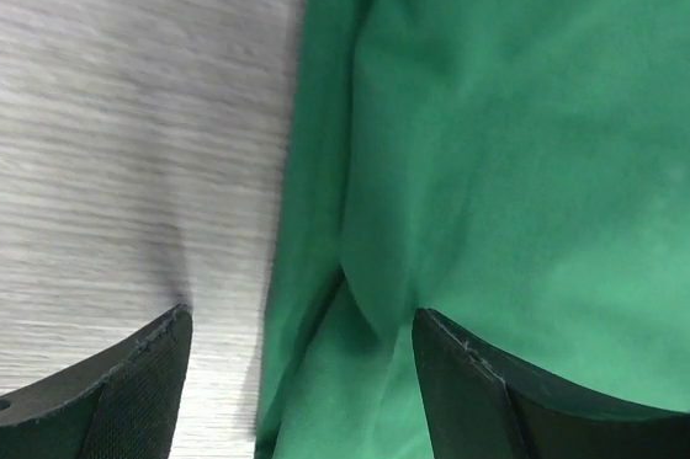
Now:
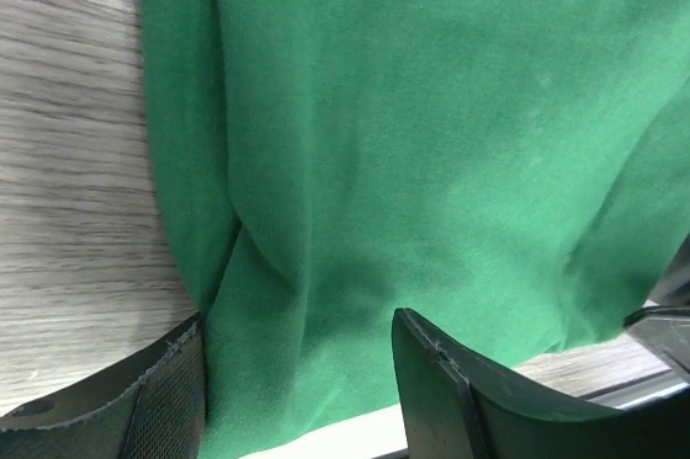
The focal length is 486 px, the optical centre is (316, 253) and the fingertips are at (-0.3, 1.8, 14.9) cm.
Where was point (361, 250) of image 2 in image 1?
[460, 314]
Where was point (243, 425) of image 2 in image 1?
[326, 442]
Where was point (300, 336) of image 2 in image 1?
[385, 378]
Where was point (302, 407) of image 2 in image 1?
[387, 441]
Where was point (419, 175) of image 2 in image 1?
[526, 253]
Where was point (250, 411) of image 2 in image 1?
[334, 433]
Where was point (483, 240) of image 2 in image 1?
[593, 317]
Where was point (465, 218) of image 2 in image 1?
[572, 295]
